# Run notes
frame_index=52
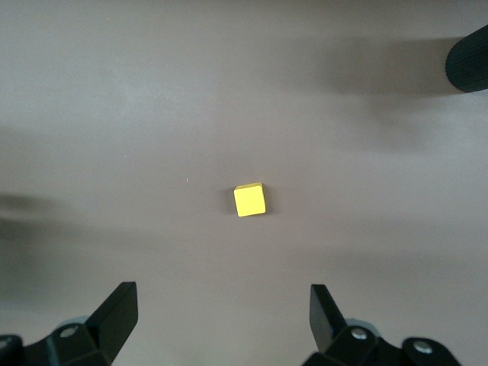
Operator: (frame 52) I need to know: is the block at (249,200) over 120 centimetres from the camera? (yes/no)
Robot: No.
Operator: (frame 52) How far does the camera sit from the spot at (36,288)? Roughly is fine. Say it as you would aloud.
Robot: Sixty-four centimetres.
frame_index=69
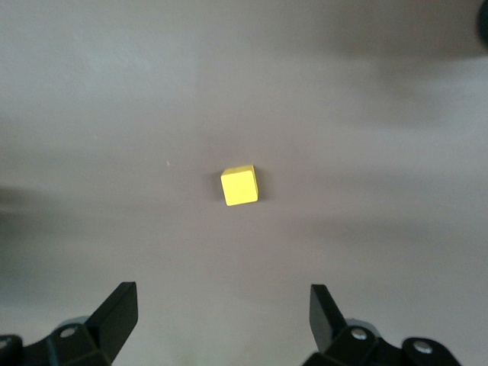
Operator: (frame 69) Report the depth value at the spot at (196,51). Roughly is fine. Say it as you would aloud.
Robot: Forty-five centimetres.
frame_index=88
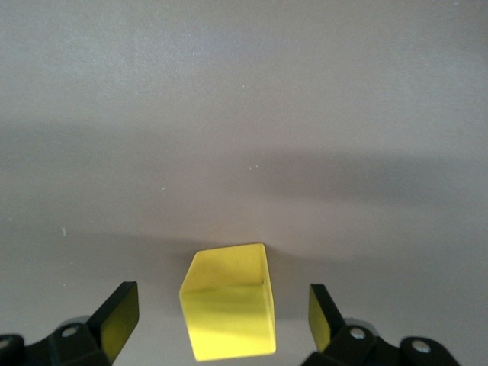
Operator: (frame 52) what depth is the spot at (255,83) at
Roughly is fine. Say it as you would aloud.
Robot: Fifty-four centimetres.
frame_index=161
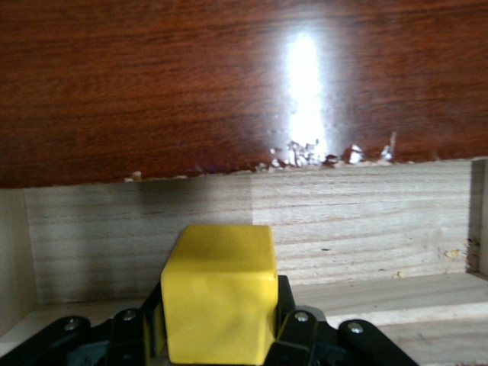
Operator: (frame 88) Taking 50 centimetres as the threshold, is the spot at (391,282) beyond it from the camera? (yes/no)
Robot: No.
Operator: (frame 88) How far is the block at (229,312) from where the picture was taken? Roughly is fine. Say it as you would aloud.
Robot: Seventeen centimetres.
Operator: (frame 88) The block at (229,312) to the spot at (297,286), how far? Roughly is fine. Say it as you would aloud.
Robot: Seven centimetres.
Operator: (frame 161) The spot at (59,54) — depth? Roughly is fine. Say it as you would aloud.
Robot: Ten centimetres.
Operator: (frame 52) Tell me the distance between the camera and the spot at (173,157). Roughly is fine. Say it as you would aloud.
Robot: Fifty-seven centimetres.
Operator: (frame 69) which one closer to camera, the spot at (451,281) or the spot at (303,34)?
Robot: The spot at (303,34).
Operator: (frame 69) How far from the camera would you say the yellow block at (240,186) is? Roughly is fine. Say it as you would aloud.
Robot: Forty-five centimetres.
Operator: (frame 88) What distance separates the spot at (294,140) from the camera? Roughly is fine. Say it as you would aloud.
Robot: Nineteen centimetres.
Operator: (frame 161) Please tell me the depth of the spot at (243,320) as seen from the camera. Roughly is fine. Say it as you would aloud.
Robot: Thirteen centimetres.
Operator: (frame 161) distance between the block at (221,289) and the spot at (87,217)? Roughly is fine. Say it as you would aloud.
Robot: Eleven centimetres.
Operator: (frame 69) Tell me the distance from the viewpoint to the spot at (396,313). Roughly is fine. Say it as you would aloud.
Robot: Fifty-five centimetres.
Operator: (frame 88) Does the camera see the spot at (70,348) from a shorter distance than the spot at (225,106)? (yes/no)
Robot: Yes.
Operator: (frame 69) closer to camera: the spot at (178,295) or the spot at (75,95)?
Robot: The spot at (75,95).
